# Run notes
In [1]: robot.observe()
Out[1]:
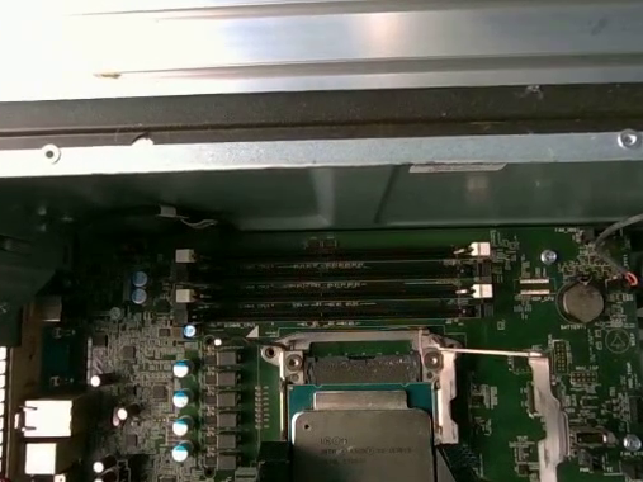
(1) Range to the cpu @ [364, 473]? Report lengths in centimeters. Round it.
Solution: 15 centimetres
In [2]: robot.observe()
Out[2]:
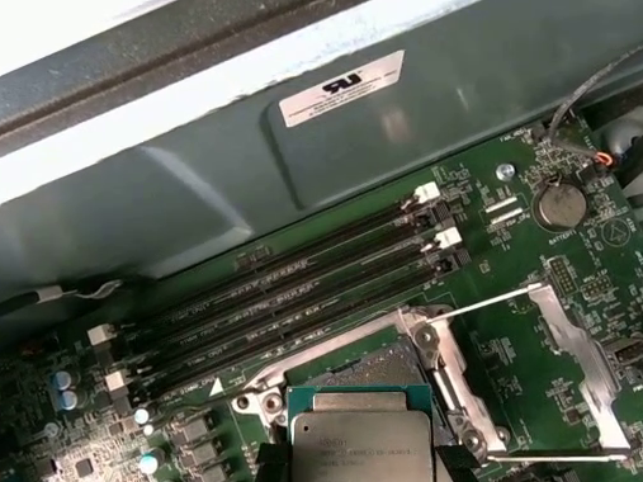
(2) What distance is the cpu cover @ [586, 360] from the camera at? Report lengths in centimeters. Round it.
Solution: 16 centimetres
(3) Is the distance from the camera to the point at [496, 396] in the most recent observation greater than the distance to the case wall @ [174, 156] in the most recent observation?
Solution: Yes
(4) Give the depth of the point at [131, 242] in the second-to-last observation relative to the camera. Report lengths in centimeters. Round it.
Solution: 27 centimetres
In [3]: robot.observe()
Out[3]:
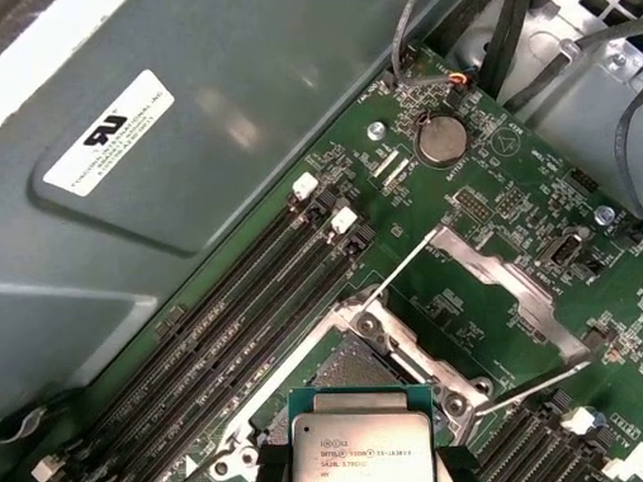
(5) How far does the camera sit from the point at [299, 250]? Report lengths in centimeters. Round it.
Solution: 21 centimetres
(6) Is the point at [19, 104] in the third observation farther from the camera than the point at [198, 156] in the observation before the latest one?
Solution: No
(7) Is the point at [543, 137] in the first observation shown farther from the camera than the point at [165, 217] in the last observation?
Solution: No
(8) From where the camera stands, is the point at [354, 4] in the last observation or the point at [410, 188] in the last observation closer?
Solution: The point at [354, 4] in the last observation
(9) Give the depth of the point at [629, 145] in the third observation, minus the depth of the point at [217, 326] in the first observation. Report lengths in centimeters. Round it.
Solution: -4 centimetres
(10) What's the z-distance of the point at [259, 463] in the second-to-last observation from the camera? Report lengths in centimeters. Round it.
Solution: 14 centimetres
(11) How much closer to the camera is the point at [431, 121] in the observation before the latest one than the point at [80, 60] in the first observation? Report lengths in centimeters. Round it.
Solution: 13 centimetres
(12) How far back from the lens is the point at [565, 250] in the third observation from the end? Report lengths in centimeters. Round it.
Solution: 26 centimetres
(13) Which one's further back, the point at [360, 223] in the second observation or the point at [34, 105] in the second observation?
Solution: The point at [360, 223] in the second observation
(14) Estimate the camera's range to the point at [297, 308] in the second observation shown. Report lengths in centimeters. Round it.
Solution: 22 centimetres
